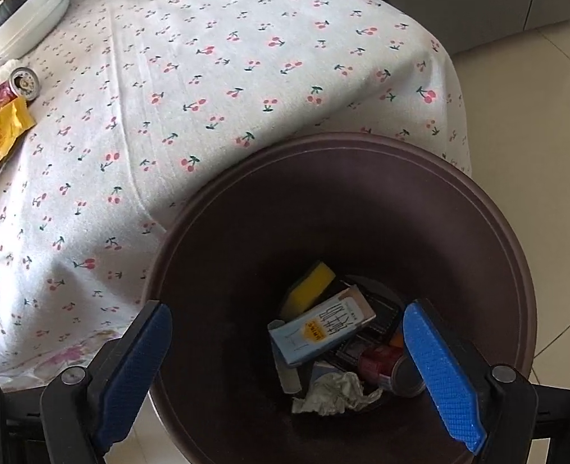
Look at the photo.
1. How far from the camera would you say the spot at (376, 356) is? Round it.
35 centimeters
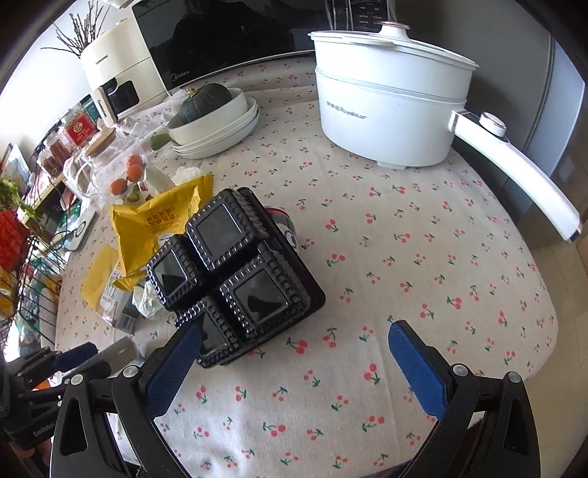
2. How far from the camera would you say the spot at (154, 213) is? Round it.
18 centimeters
